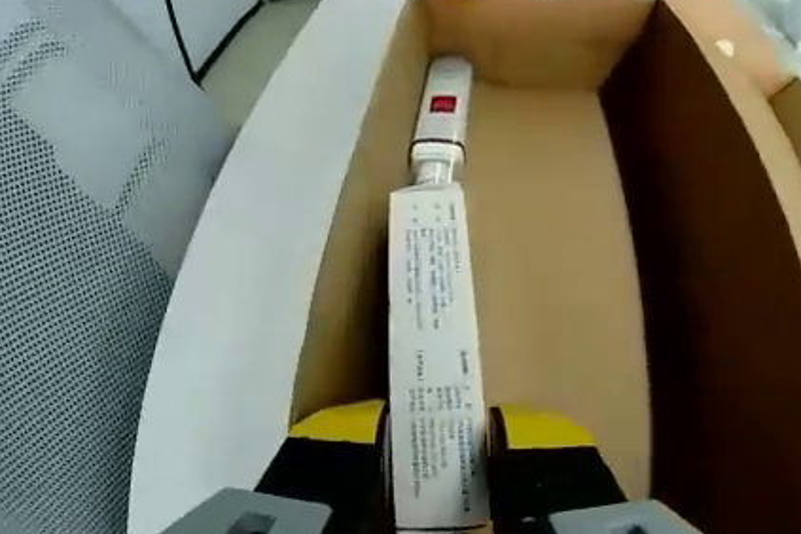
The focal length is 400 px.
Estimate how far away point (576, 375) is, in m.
0.163
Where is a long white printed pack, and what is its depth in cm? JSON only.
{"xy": [436, 402], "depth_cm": 10.3}
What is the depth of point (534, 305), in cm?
18.4
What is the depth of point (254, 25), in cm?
194.8
